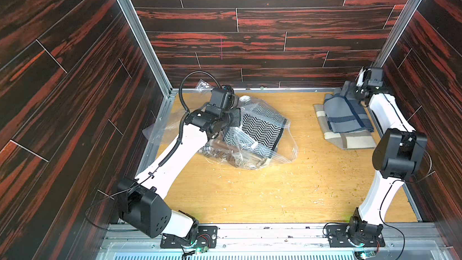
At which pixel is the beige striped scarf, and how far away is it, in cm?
(361, 139), 96.6 cm
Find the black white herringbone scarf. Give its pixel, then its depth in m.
(260, 130), 0.897 m
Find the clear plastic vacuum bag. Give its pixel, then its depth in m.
(263, 137), 0.880 m
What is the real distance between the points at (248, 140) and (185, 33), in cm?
59.1
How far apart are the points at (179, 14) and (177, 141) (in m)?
0.65
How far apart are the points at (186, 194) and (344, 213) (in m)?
0.65
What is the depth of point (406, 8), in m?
0.87
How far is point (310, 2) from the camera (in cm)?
84.0
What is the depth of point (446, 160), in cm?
71.4
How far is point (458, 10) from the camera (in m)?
0.67
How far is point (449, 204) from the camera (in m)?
0.71
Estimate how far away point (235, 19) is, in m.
0.90
